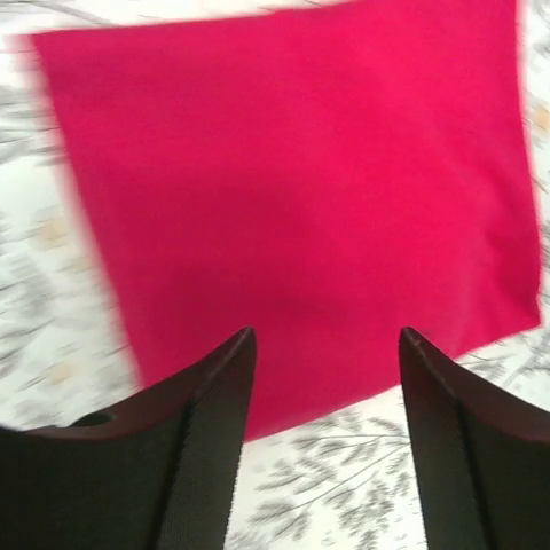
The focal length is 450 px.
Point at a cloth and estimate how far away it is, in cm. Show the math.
Pixel: (319, 188)
Endpoints: (95, 241), (532, 196)
Size in the image = sqrt((532 - 95)^2 + (241 - 196)^2) = 439 px
Real size ≈ 24.6 cm
Distance = focal length * real size / size in the image = 450 * 24.6 / 439 = 25.2 cm
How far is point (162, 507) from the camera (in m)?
0.068
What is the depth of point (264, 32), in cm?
22.3
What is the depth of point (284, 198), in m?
0.228
